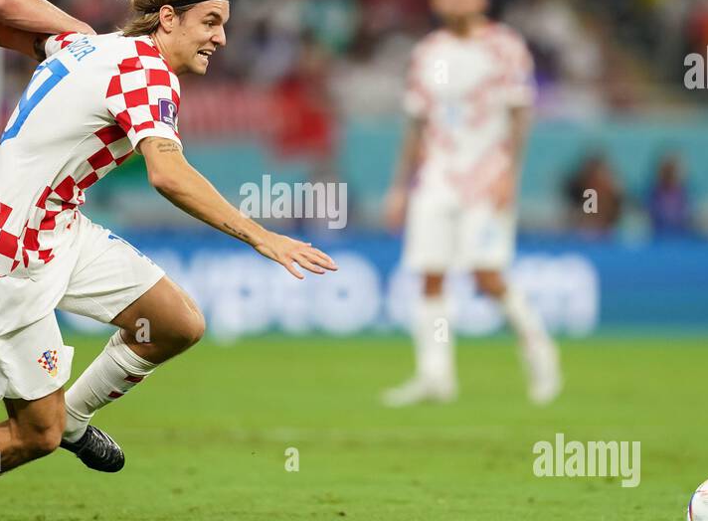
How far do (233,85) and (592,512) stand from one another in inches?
448

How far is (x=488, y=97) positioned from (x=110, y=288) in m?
6.46

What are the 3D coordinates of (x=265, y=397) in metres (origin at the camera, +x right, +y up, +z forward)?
(-0.56, -0.87, 11.84)

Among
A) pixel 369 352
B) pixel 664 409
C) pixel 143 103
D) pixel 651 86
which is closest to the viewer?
pixel 143 103

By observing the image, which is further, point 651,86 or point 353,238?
point 651,86

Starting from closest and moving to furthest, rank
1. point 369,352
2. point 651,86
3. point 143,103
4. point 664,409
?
point 143,103 < point 664,409 < point 369,352 < point 651,86

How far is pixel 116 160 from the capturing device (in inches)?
241

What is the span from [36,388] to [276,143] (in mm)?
11791

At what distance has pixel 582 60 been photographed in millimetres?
21317

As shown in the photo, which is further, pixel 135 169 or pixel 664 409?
pixel 135 169

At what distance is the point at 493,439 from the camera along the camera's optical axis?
9864 millimetres

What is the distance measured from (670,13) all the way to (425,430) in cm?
1230

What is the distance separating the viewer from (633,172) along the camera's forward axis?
59.4 ft

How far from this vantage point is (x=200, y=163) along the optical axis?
1757 cm

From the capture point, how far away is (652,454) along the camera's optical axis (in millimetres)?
9287

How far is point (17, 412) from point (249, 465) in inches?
112

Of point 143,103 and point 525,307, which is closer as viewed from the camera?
point 143,103

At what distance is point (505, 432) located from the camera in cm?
1023

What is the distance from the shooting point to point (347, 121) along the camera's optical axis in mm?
17734

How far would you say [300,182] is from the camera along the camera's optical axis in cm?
1747

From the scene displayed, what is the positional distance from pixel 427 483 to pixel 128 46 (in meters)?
2.93

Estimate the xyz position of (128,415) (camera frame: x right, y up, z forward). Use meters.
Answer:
(-1.34, -0.92, 10.97)

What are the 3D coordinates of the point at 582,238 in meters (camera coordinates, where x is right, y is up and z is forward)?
(2.15, 0.21, 17.55)
